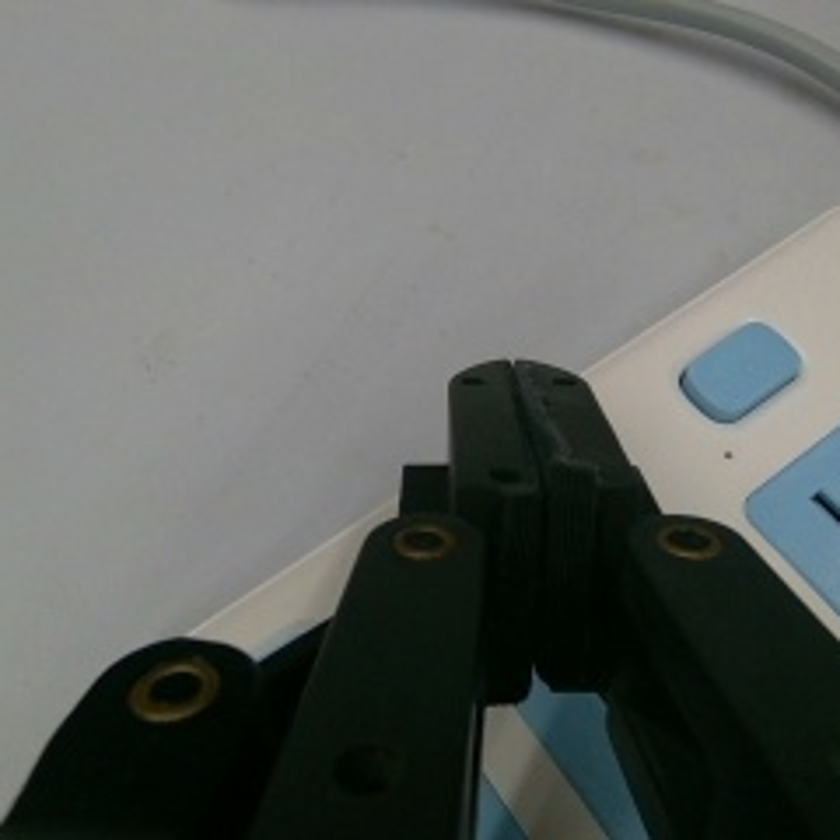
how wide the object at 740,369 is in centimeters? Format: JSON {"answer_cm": 1}
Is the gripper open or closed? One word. Closed
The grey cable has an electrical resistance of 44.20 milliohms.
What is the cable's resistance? The cable's resistance is 44.20 milliohms.
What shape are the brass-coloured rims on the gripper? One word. Round
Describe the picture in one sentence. A black robot gripper with its jaws together is over a white panel with blue parts, on a pale surface with a grey cable at the top.
